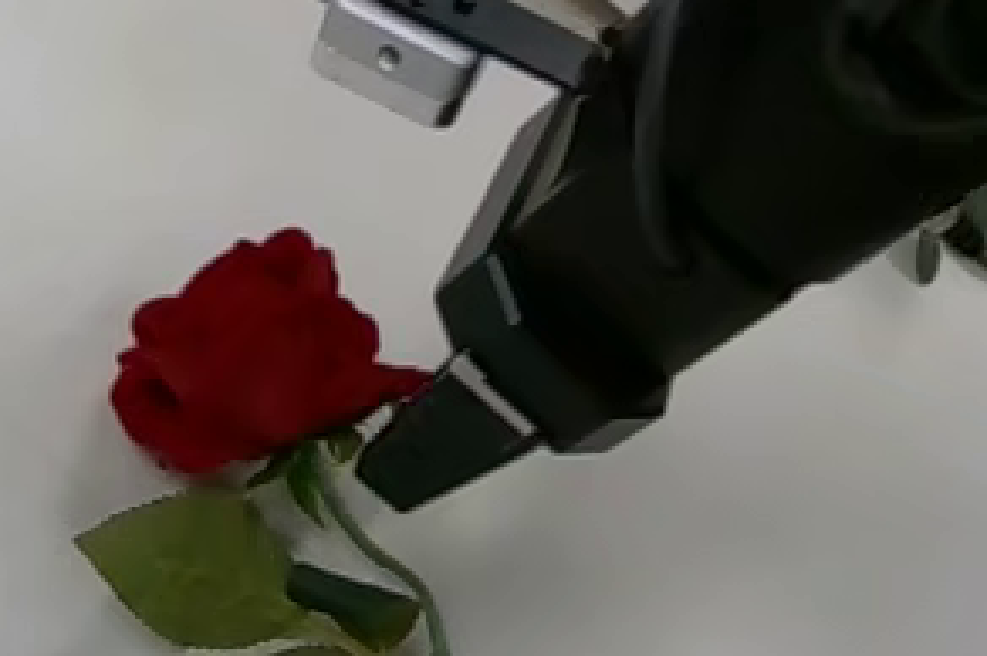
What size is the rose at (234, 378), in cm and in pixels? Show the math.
True size ≈ 7.6 cm
Edge pixels: (138, 442), (350, 303)
Size in pixels = √((350 - 138)² + (442 - 303)²) = 254 px
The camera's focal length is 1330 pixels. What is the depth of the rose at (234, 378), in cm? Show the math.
Depth = focal length · true size / size in pixels = 1330 · 7.6 / 254 = 39.8 cm
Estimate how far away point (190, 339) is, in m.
0.40
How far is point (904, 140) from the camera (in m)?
0.28
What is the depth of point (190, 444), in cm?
39.1
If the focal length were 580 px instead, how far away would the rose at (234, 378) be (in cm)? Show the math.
Depth = focal length · true size / size in pixels = 580 · 7.6 / 254 = 17.4 cm
